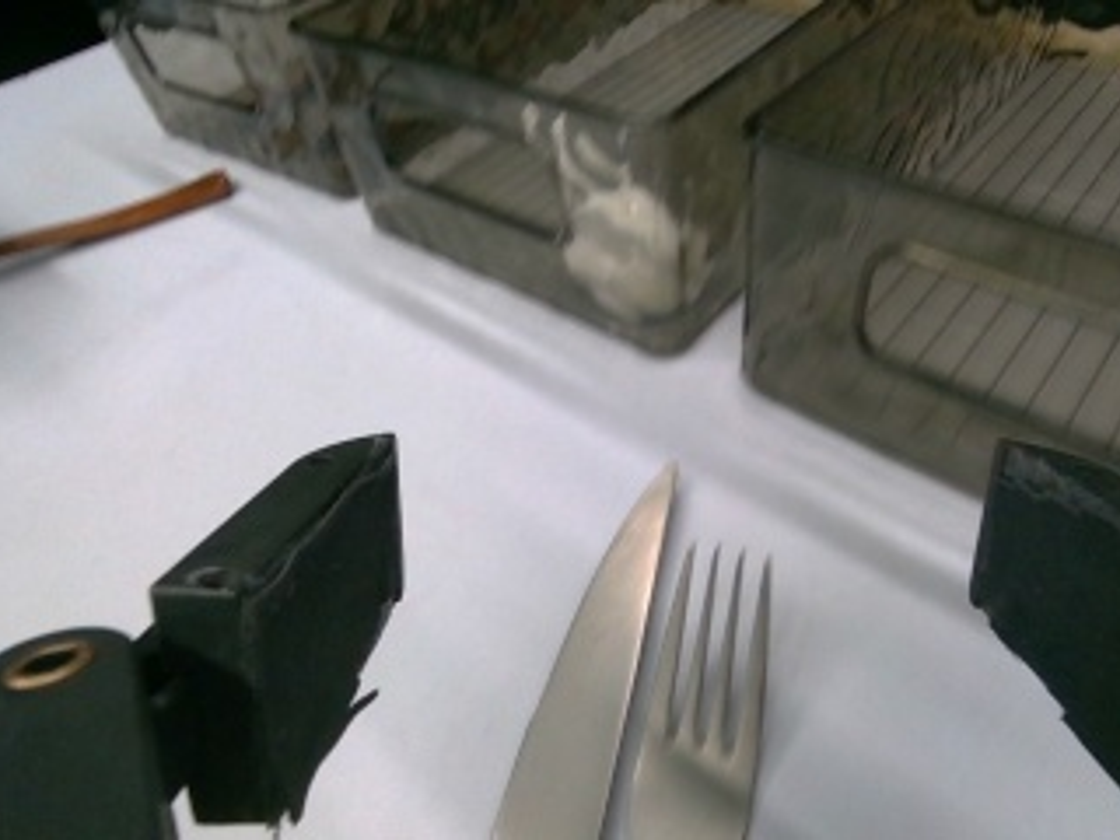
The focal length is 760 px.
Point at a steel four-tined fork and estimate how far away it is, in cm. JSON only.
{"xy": [701, 736], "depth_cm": 15.5}
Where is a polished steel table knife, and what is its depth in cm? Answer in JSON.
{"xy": [554, 806], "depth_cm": 14.9}
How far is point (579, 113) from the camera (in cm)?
18.5
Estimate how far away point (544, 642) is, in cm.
17.4
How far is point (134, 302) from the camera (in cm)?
28.7
